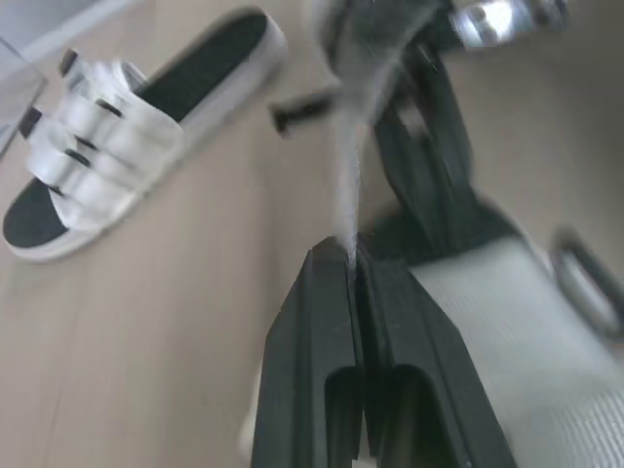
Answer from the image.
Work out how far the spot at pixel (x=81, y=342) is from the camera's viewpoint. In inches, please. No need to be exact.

9in.

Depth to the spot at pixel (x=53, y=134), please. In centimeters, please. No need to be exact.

25cm.

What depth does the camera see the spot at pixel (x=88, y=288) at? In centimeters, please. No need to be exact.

26cm.

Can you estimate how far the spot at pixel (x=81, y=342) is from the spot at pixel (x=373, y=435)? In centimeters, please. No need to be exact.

23cm.

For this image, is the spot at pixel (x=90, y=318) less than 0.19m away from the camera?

No.

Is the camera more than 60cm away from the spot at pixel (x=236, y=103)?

No.

